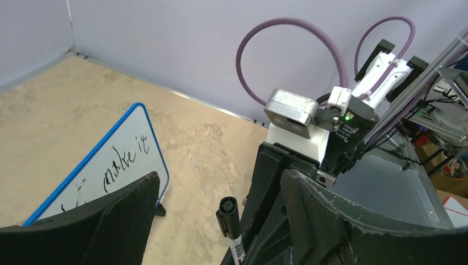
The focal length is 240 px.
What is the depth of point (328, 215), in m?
0.08
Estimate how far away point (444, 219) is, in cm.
73.0
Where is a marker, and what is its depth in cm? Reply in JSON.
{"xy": [228, 212], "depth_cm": 14.2}
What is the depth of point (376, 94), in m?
0.38
